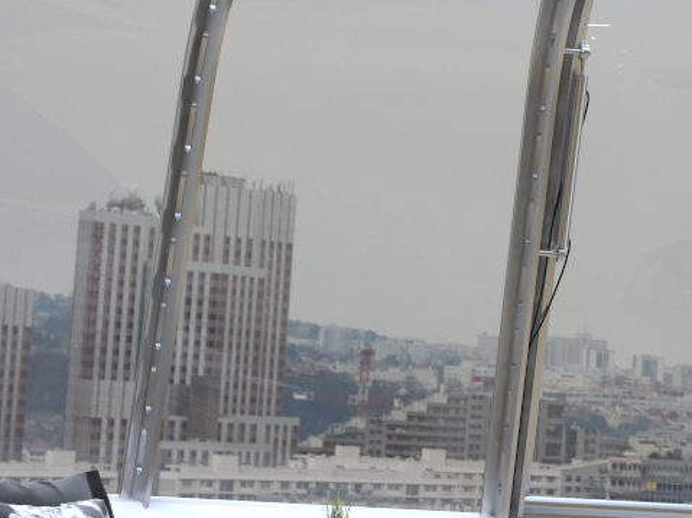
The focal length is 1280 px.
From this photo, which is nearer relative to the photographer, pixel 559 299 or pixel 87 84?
pixel 87 84

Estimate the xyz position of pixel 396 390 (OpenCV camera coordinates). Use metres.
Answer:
(0.24, 0.62, 5.98)

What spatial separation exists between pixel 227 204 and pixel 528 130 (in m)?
1.38

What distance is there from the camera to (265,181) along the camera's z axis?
5.78 meters

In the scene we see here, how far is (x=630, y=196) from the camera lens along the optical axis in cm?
584

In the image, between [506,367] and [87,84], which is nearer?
[87,84]

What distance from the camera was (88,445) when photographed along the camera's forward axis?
586 cm

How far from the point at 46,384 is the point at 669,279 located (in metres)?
2.86

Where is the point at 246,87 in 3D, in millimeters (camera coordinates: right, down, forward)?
(-429, -747, 5708)

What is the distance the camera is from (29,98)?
17.5ft

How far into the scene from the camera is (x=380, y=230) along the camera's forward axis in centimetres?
584

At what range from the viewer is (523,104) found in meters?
5.76

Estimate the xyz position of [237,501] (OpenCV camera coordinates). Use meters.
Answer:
(-0.51, 1.15, 6.06)

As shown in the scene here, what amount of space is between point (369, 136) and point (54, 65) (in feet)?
4.47

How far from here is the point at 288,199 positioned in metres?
5.80

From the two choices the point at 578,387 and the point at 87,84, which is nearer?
the point at 87,84

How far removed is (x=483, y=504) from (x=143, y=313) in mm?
1827

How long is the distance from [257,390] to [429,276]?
957 mm

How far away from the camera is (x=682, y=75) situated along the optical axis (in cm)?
573

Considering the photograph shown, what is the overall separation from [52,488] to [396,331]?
218 centimetres

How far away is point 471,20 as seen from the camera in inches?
221
